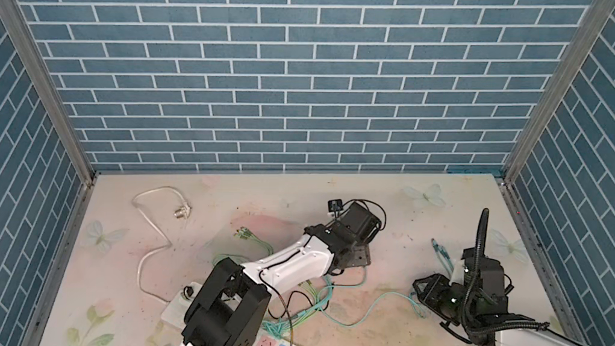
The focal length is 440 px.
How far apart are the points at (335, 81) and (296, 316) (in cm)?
55.0
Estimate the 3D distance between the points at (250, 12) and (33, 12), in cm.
45.3
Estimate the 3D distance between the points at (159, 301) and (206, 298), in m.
0.382
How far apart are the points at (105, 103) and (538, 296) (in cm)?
112.7
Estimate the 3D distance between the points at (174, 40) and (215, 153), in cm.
33.8
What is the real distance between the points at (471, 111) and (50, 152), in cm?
106.4
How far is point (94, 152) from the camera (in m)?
1.232
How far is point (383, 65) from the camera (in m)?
1.021
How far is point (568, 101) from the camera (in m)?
1.045
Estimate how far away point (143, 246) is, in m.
1.086
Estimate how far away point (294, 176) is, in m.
1.245
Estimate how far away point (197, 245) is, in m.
1.089
